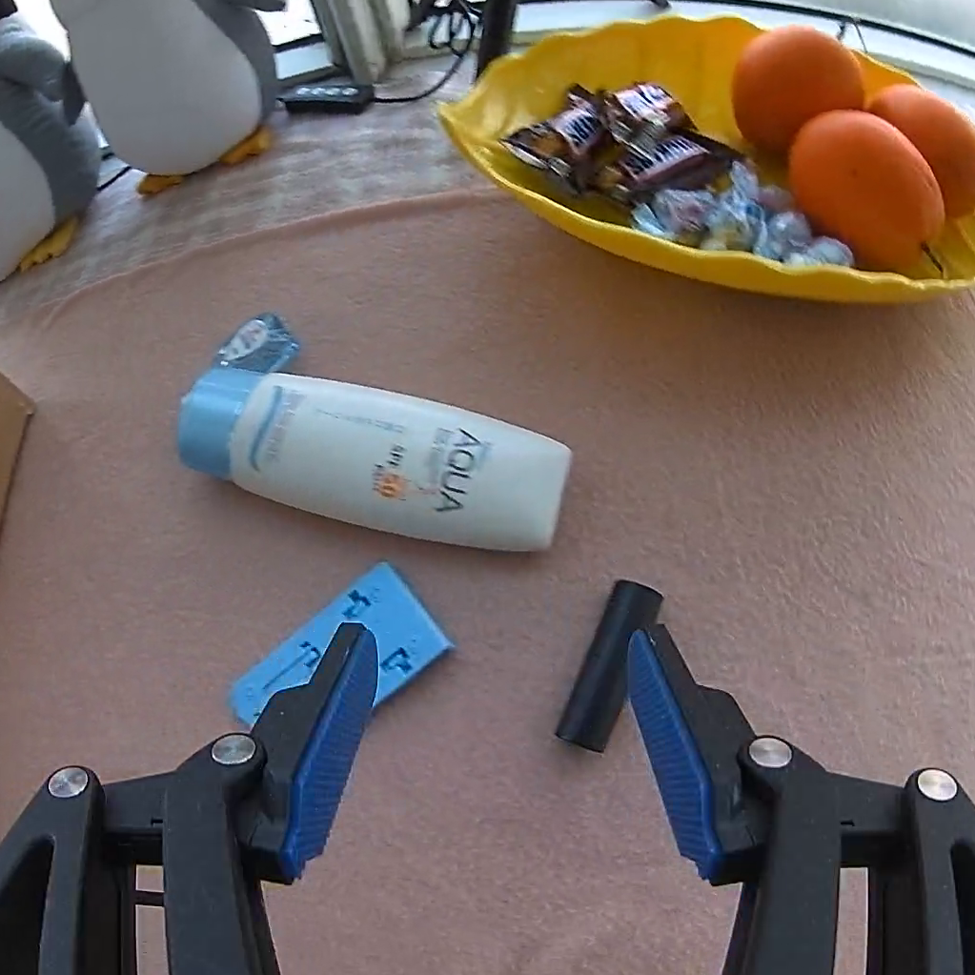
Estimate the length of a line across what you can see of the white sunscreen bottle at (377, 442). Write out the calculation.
Real size ≈ 4.6 cm
Edge pixels: (346, 521), (397, 394)
Size in the image = √((397 − 346)² + (521 − 394)²) = 137 px
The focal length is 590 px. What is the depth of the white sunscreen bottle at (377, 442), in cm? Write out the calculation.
Depth = focal length × real size ÷ size in the image = 590 × 4.6 ÷ 137 = 19.8 cm
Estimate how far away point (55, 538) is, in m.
0.22
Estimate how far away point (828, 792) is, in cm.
6.4
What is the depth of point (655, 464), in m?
0.20
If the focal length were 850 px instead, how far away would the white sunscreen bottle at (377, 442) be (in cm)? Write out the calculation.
Depth = focal length × real size ÷ size in the image = 850 × 4.6 ÷ 137 = 28.5 cm
